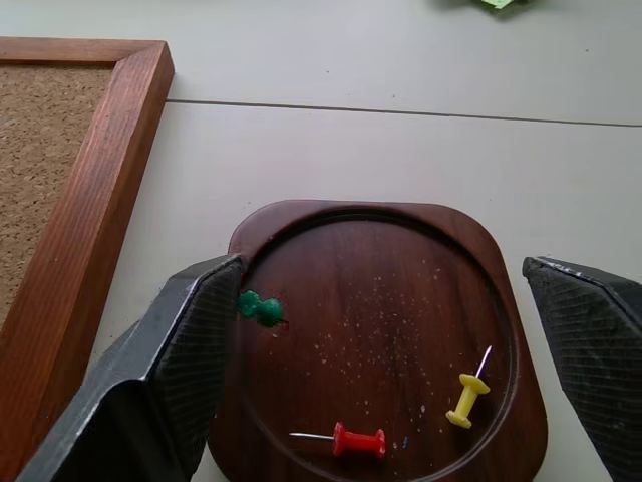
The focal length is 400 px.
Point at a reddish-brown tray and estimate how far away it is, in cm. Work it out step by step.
Location: (395, 293)
Edge pixels: (243, 341), (525, 341)
Size in pixels = 525 - 243 = 282 px
Actual size ~ 9.3 cm
Depth = focal length * actual size / size in pixels = 400 * 9.3 / 282 = 13.2 cm
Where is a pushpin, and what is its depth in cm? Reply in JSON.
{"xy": [344, 441], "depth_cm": 10.9}
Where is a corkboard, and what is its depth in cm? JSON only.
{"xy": [47, 102], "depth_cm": 16.6}
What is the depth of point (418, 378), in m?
0.121
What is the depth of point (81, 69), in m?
0.180
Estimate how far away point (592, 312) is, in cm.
7.5
